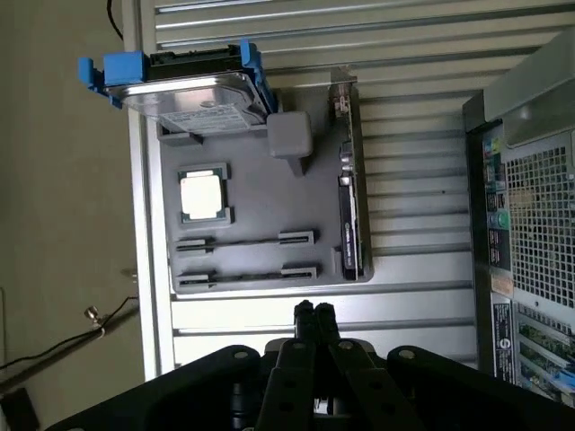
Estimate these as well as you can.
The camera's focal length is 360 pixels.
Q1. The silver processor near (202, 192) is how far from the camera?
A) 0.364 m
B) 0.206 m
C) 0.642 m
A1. A) 0.364 m

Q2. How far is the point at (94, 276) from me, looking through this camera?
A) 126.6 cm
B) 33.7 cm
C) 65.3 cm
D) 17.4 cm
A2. A) 126.6 cm

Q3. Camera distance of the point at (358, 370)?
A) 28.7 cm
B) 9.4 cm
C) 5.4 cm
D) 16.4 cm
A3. B) 9.4 cm

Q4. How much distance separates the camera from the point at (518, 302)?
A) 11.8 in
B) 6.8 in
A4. A) 11.8 in

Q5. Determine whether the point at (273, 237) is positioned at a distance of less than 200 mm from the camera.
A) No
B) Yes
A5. A) No

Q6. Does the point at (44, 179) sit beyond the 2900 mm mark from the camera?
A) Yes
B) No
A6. B) No

